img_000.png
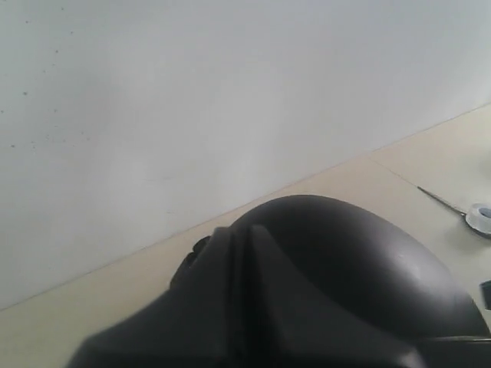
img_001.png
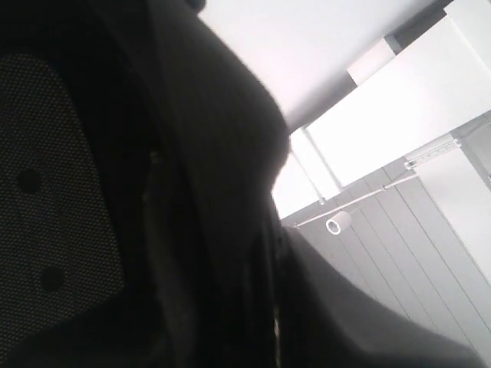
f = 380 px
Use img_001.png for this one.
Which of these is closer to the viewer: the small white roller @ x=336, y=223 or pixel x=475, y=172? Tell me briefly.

Pixel x=475, y=172.

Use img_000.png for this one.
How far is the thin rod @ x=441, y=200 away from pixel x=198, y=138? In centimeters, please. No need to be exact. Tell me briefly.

Approximately 55 cm.

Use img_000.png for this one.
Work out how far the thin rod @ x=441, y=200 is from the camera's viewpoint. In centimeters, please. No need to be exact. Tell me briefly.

It's 82 cm away.

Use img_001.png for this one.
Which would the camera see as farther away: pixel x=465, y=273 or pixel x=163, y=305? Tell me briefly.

It's pixel x=465, y=273.

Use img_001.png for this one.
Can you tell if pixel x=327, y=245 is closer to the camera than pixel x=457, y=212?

no

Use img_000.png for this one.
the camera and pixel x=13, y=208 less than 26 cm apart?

no

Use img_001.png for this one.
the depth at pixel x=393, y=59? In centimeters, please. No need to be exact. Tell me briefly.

I'd say 238 cm.

